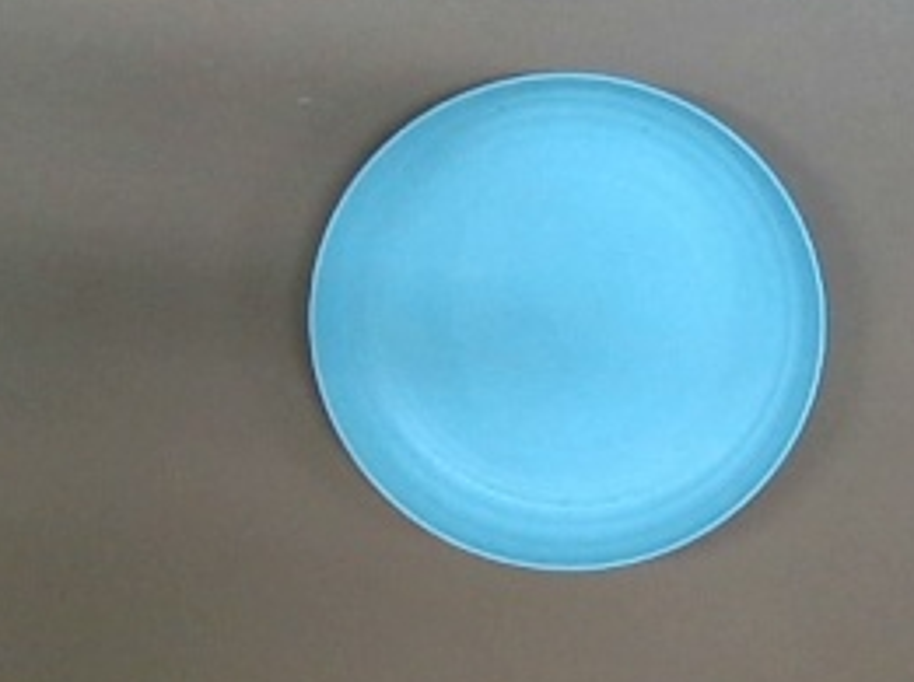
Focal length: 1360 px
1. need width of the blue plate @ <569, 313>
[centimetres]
20.1 centimetres
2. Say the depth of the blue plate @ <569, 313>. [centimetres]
54.2 centimetres
